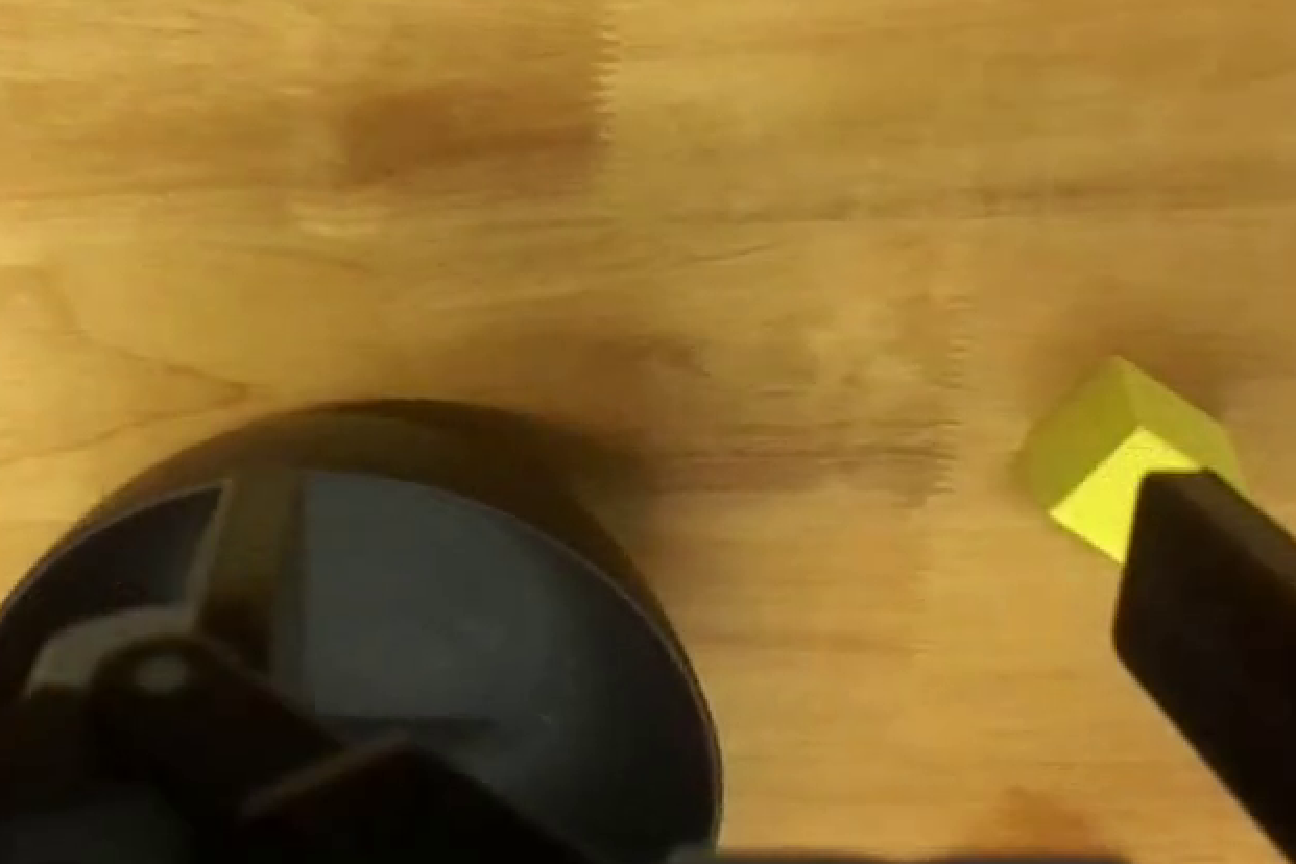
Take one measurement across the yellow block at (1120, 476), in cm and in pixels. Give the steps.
True span ~ 4.1 cm
Edge pixels: (1068, 529), (1192, 405)
Span in pixels = sqrt((1192 - 1068)**2 + (529 - 405)**2) = 175 px
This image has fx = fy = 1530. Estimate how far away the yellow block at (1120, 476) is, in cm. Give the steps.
Depth = focal length * true span / span in pixels = 1530 * 4.1 / 175 = 35.8 cm
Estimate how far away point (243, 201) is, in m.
0.352
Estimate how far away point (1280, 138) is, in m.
0.329
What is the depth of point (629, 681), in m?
0.383
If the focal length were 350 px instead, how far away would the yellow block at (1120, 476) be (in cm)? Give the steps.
Depth = focal length * true span / span in pixels = 350 * 4.1 / 175 = 8.2 cm
